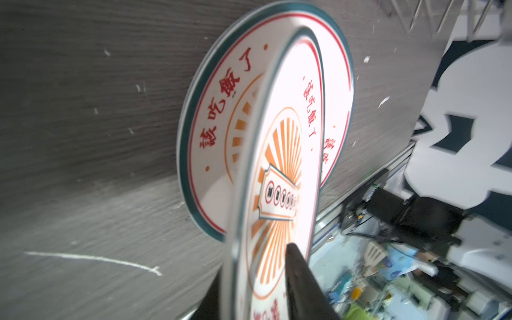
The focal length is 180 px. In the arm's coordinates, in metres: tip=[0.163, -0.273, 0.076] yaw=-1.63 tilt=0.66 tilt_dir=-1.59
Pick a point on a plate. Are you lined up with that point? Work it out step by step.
Plate: pixel (235, 64)
Where the gripper would land if it went straight down: (259, 254)
Error right in the image ≈ 0.020 m (measured in the arm's xy plane; from this camera angle, the point appears left of the landing spot)
Error up in the image ≈ 0.085 m
Image right, in the arm's axes = (cos(yaw), sin(yaw)) = (cos(-1.63), sin(-1.63)) = (-0.059, -0.998)
Image up, in the arm's axes = (-sin(yaw), cos(yaw)) = (0.998, -0.059)
Move = error right × image right + error up × image up = 0.020 × (-0.059, -0.998) + 0.085 × (0.998, -0.059) = (0.084, -0.025) m
Goal = tip + move = (0.163, -0.273) + (0.084, -0.025) = (0.247, -0.298) m
Distance to move = √(0.084² + (-0.025)²) = 0.088 m
Lined up (within 0.02 m)? 0.088 ≥ 0.02, so no
